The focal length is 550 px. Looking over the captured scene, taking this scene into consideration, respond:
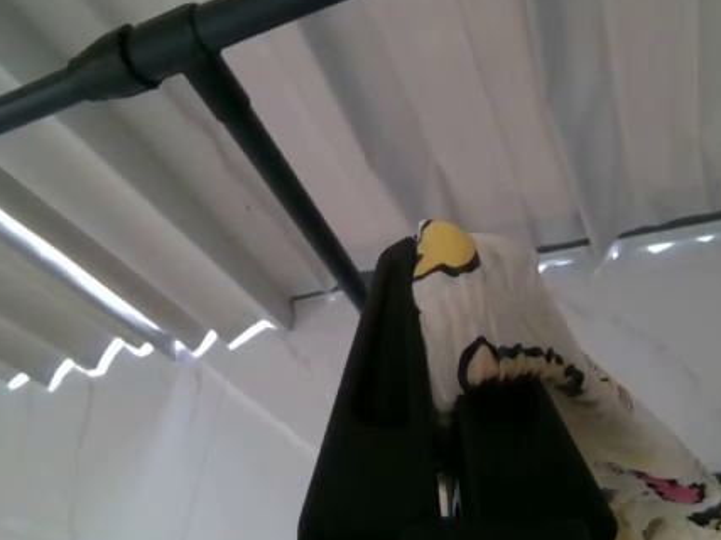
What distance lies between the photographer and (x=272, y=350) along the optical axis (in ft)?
5.353

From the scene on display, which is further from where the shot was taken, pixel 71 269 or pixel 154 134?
pixel 71 269

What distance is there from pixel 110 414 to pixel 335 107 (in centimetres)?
124.2

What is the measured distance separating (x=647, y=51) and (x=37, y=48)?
1.198 metres

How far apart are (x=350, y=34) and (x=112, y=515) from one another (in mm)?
1392

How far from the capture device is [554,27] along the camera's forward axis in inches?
39.47

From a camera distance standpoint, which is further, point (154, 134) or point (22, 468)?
point (22, 468)

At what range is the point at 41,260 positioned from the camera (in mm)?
1499

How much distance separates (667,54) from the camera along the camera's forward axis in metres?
1.037

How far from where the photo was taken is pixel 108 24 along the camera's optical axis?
1.051 meters

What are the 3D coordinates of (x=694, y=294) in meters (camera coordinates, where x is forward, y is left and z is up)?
(1.223, -0.767, -0.057)

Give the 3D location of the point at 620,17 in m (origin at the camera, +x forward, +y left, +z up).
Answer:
(0.986, -0.480, 0.466)

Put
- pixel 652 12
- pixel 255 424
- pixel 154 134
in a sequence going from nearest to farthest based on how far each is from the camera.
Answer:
pixel 652 12, pixel 154 134, pixel 255 424

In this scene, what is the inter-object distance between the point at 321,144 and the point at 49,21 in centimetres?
57.6

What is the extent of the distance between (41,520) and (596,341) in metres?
1.622

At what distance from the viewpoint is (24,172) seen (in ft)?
4.204

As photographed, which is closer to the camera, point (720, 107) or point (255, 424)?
point (720, 107)

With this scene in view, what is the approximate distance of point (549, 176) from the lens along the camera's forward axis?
1.285 metres

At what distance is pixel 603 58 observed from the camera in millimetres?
1052

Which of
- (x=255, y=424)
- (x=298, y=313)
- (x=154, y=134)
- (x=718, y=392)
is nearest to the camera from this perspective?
(x=718, y=392)

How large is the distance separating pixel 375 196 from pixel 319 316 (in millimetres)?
469

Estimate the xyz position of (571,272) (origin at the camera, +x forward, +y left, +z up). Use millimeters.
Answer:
(1383, -542, -7)

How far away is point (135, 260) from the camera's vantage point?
148.1 cm
